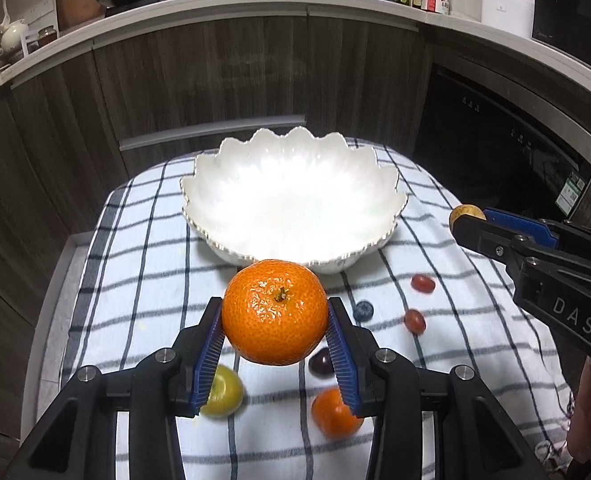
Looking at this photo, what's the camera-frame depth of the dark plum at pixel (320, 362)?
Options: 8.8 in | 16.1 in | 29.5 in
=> 8.8 in
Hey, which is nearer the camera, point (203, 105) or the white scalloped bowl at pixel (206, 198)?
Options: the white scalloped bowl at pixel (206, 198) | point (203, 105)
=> the white scalloped bowl at pixel (206, 198)
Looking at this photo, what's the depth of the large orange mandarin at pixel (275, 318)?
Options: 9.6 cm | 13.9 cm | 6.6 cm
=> 9.6 cm
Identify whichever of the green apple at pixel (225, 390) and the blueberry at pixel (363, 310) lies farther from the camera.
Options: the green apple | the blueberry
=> the blueberry
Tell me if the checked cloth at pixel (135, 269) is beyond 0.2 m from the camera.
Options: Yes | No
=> Yes
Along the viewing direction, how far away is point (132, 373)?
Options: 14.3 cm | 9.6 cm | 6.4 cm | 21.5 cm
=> 6.4 cm
